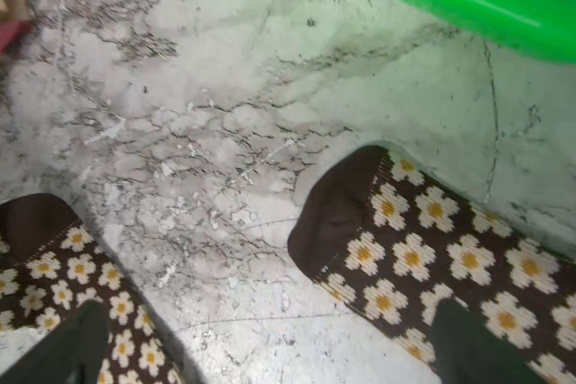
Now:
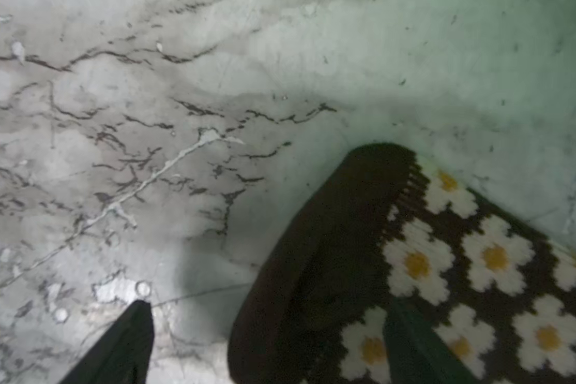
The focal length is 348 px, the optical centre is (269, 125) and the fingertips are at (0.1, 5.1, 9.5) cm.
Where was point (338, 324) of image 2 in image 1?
[345, 238]
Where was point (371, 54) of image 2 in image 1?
[371, 102]
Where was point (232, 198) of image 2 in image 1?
[298, 173]
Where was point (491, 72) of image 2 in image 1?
[437, 111]
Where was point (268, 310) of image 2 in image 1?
[305, 226]
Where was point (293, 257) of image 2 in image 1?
[319, 199]
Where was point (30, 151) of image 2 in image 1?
[211, 148]
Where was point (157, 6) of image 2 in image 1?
[270, 82]
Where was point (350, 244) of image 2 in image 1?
[351, 195]
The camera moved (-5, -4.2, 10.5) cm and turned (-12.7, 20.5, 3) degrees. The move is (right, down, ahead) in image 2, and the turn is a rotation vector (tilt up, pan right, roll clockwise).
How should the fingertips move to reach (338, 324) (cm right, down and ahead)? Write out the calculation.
Match in image 1: (345, 238)
Lens distortion: small
With the camera's turn undone = (345, 238) rotated by (12.7, -20.5, -3) degrees = (221, 155)
Shift in y = 155 - 324 = -169 px
Pixels from centre = 155 - 125 = 30 px
Depth = (focal length * move down - pixels from centre * move ahead) / shift = (348 * (-4.2) - 30 * 10.5) / (-169) = (-1461.6 - 315) / (-169) = -1776.6 / (-169) = 10.5 cm
Right of the camera ~ 2.1 cm
Down from the camera ~ 5.6 cm
Offset = (right, down, depth) - fingertips = (2.1, 5.6, 10.5) - (0.1, 5.1, 9.5) = (2.0, 0.5, 1.0) cm
Between the fingers? maybe
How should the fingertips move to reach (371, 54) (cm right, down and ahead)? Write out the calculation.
Match in image 1: (371, 102)
Lens distortion: small
With the camera's turn undone = (371, 102) rotated by (12.7, -20.5, -3) degrees = (241, 22)
Shift in x = 241 - 371 = -130 px
Pixels from centre = 241 - 269 = -28 px
Depth = (focal length * move right - pixels from centre * move ahead) / shift = (348 * (-5) - (-28) * 10.5) / (-130) = (-1740 - (-294)) / (-130) = -1446 / (-130) = 11.1 cm
Right of the camera ~ 3.3 cm
Down from the camera ~ -2.1 cm
Offset = (right, down, depth) - fingertips = (3.3, -2.1, 11.1) - (0.1, 5.1, 9.5) = (3.2, -7.2, 1.6) cm
Between the fingers? no
